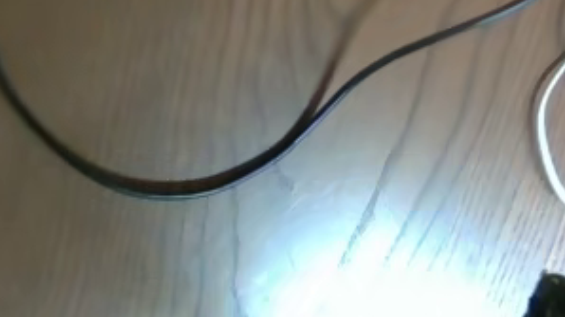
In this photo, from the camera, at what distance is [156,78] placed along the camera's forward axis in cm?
28.8

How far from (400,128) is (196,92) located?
11.3 centimetres

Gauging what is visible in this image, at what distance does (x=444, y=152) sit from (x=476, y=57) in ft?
0.18

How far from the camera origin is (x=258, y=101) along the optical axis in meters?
0.31

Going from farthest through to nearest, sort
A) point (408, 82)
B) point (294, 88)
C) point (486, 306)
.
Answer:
point (486, 306), point (408, 82), point (294, 88)

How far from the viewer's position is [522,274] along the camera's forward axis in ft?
1.25

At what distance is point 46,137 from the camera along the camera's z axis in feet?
0.90

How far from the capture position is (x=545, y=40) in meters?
0.36

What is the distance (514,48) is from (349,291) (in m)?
0.16

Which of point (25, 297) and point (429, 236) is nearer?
point (25, 297)

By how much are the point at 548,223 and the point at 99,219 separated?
257 millimetres

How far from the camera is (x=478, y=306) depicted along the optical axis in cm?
37.4

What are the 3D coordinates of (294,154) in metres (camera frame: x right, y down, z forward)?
(0.005, -0.002, 0.318)

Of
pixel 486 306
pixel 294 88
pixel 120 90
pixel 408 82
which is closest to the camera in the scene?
pixel 120 90

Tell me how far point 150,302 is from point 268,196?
0.08 meters

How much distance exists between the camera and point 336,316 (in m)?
0.34

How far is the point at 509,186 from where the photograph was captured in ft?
1.20

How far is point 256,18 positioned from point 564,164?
0.20 metres

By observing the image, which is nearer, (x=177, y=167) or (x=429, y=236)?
(x=177, y=167)

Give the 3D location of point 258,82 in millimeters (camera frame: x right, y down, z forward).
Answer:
(-13, -38, 305)

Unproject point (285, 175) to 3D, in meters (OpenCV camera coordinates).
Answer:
(0.000, 0.008, 0.319)

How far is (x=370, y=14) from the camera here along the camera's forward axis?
1.048ft

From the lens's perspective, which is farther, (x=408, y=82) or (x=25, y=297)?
(x=408, y=82)
